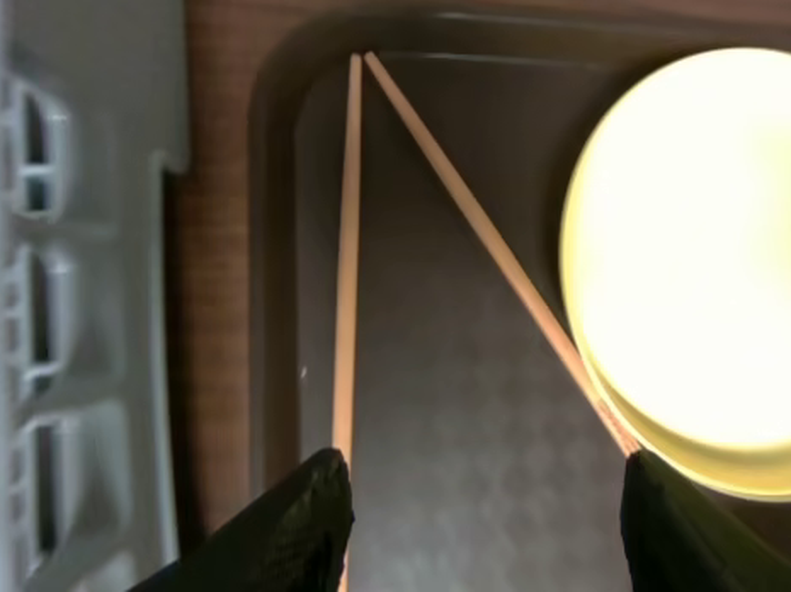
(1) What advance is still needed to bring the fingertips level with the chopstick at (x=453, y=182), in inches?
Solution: 5.9 in
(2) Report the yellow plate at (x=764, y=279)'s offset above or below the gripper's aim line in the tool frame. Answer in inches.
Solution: down: 1.3 in
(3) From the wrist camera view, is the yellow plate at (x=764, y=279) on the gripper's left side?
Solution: no
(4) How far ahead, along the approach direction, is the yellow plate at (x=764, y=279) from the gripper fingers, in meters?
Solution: 0.153 m
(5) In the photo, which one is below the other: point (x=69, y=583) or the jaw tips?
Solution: point (x=69, y=583)
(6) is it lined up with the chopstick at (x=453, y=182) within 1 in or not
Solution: yes
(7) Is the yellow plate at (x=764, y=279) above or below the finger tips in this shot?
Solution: above
